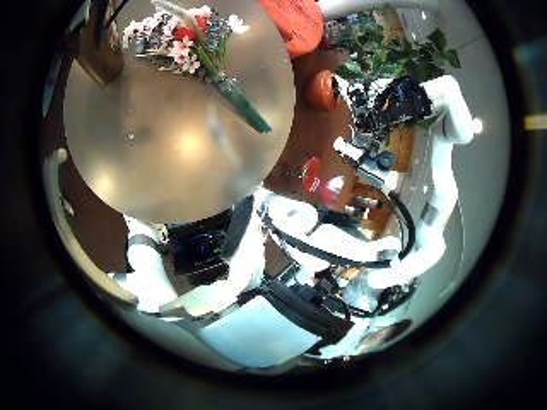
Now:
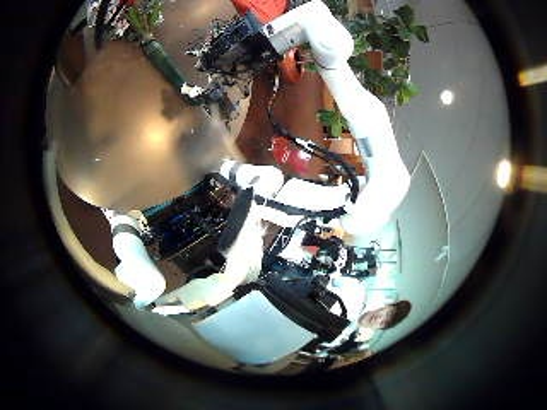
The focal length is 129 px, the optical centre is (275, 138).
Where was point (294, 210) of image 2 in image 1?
[324, 255]
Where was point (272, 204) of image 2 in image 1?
[305, 246]
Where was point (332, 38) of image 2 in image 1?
moved
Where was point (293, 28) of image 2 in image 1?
moved
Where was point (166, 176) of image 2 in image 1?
[198, 198]
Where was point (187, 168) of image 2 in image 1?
[220, 192]
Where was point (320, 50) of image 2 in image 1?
moved
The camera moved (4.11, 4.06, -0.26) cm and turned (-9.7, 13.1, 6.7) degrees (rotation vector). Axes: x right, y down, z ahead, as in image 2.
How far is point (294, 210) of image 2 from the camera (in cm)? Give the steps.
Match in image 1: (324, 255)
Lens distortion: too large to triangulate
Depth by eye ≈ 26.9 cm
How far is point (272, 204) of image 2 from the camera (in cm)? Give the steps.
Match in image 1: (305, 246)
Lens distortion: too large to triangulate
Depth by eye ≈ 29.0 cm
